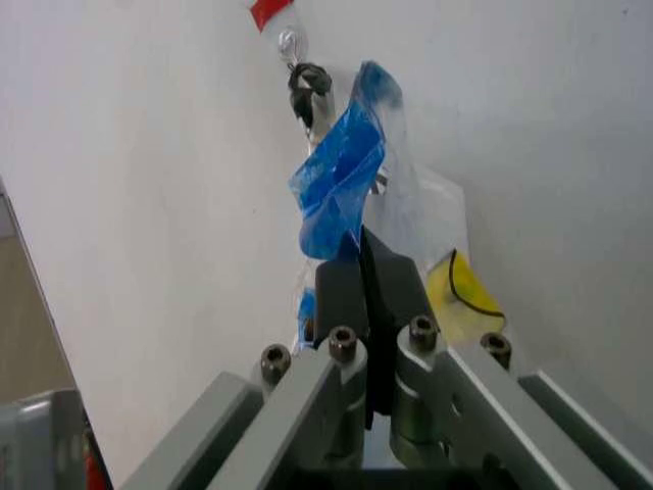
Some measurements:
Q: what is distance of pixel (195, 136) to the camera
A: about 46.5 centimetres
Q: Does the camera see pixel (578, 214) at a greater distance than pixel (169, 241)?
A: no
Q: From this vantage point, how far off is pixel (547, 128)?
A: about 26.9 centimetres
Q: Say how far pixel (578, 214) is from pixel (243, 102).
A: about 36.3 centimetres
